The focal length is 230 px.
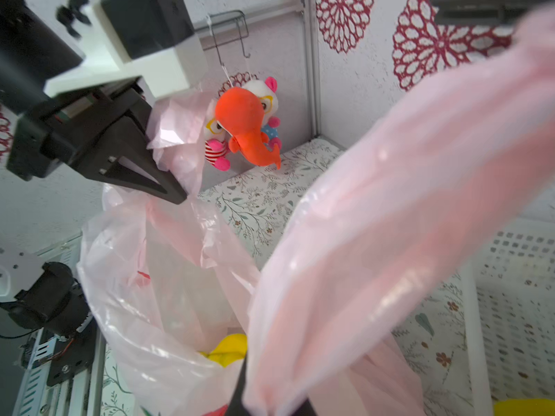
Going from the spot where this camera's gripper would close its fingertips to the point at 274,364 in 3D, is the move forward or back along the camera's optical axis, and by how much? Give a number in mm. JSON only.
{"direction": "back", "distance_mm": 25}

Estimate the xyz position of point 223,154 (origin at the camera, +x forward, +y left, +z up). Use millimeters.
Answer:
(667, 158, 145)

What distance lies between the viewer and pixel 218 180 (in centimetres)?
76.1

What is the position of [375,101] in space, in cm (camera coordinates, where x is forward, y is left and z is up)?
(59.9, -24.8, 25.4)

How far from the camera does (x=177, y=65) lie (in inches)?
4.89

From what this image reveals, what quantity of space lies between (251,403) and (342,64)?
736 millimetres

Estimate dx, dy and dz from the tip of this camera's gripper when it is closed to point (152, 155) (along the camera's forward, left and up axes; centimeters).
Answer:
(7.9, 9.3, 8.6)

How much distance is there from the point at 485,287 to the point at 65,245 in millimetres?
976

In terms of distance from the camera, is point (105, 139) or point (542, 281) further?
point (542, 281)

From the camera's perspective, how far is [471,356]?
245 mm

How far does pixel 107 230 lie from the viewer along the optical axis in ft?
0.645

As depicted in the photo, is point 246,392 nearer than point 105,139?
Yes

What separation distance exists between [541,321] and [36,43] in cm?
61.1

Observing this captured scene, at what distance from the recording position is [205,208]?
0.220m

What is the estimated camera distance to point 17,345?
0.454 metres

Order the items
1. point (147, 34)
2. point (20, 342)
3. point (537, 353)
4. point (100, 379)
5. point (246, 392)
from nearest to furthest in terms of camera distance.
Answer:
point (246, 392), point (147, 34), point (537, 353), point (100, 379), point (20, 342)

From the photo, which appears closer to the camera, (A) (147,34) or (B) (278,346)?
(B) (278,346)

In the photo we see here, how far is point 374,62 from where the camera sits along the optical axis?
553 millimetres

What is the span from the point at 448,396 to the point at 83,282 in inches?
16.87

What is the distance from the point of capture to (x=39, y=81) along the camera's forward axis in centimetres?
13.9

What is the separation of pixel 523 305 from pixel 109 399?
0.649m

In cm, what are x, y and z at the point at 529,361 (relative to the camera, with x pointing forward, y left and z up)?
(31.6, -32.4, -18.5)

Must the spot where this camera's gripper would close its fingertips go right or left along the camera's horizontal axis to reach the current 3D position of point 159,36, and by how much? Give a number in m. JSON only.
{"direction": "left", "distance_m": 0.059}

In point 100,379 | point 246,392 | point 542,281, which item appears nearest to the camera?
point 246,392

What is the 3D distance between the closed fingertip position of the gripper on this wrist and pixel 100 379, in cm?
47.1

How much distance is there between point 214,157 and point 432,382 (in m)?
0.622

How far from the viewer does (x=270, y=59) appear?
670 mm
